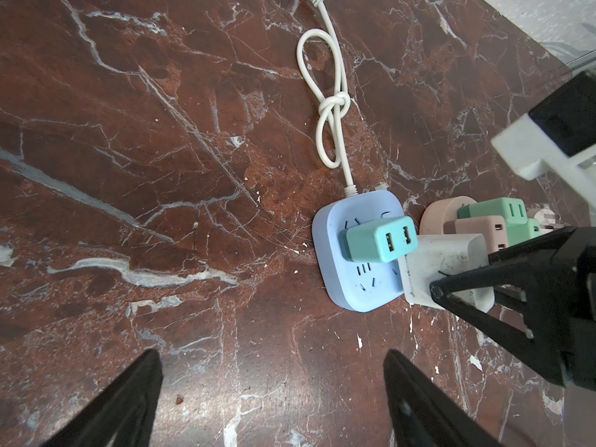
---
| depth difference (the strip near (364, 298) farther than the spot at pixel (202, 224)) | 3.1 cm. |
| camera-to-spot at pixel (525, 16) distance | 54.1 cm. |
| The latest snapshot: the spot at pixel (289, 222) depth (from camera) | 23.8 cm. |
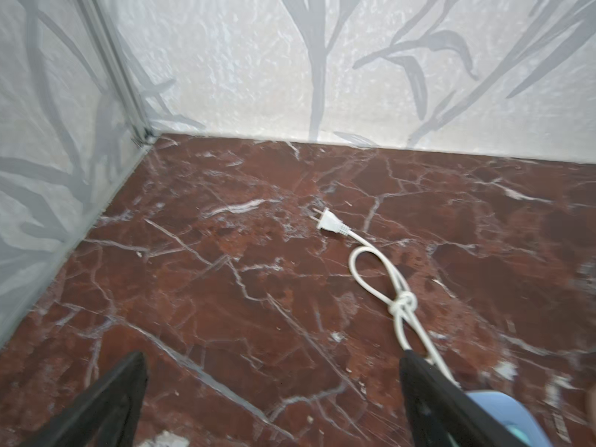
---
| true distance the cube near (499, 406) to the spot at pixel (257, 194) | 36.4 cm. |
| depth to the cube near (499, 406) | 23.5 cm. |
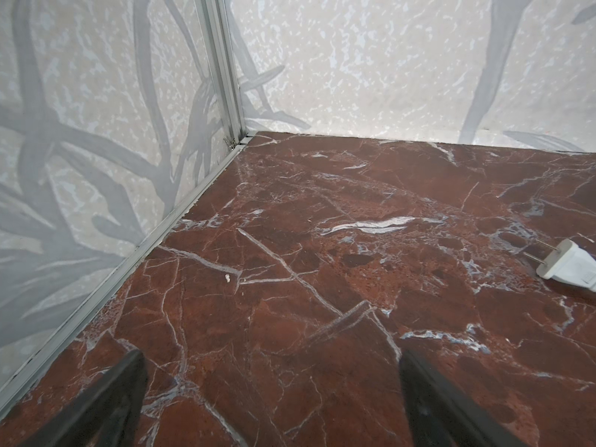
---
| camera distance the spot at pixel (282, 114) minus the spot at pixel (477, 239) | 21.2 cm. |
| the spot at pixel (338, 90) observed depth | 41.7 cm. |
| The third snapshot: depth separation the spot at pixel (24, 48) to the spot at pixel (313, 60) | 20.6 cm. |
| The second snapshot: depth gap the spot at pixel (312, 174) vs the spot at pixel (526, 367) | 17.6 cm. |
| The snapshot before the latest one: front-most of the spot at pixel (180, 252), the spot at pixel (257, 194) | The spot at pixel (180, 252). |
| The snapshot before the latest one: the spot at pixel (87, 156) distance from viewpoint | 43.0 cm. |
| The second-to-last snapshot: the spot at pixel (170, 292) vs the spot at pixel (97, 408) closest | The spot at pixel (97, 408). |
